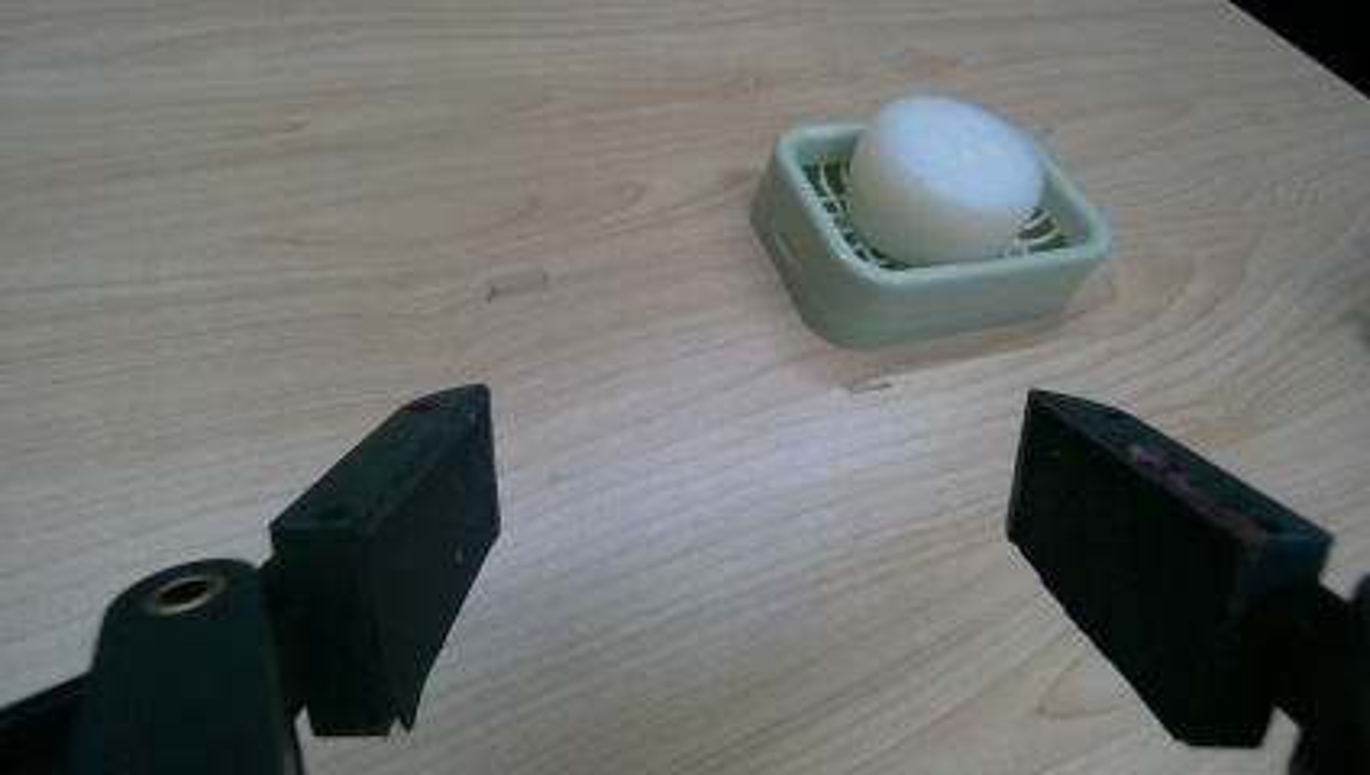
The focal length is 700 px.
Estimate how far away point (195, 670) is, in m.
0.05
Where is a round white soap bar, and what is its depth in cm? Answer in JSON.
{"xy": [945, 185], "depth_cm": 23.2}
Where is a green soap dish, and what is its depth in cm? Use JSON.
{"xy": [874, 301], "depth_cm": 23.3}
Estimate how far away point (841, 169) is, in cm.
27.9
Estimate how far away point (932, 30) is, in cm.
40.4
